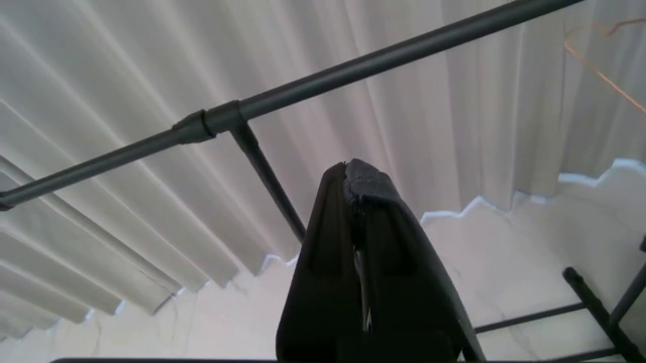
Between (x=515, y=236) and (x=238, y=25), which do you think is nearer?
(x=238, y=25)

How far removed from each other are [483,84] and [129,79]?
42.89 inches

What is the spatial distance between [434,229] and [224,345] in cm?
105.0

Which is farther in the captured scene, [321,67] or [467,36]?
[321,67]

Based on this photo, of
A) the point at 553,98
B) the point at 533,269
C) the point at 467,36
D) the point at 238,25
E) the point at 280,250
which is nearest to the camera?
the point at 467,36

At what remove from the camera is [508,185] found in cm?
131.0

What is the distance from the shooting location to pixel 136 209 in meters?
1.223

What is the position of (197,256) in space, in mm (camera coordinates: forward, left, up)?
(1471, 555, -332)

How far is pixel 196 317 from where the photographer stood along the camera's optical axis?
154.4 cm

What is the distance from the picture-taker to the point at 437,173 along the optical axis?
1.323m

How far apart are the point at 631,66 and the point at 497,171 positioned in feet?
1.669

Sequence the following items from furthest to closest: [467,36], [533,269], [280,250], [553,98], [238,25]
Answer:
1. [280,250]
2. [533,269]
3. [553,98]
4. [238,25]
5. [467,36]

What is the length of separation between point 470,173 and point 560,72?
0.468 metres

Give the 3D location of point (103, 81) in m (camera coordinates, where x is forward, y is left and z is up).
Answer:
(0.932, 0.624, 0.294)

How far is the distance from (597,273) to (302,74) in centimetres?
122.6

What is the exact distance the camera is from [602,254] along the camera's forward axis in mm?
1177

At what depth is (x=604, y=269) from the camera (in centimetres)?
114.2

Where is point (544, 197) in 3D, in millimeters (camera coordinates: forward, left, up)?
(1388, -959, -60)

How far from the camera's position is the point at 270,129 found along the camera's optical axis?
3.587 ft

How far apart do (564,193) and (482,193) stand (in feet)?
1.074

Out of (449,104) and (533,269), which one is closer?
(449,104)

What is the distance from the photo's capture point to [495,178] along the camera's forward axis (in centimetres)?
133.2

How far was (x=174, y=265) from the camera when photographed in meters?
1.513
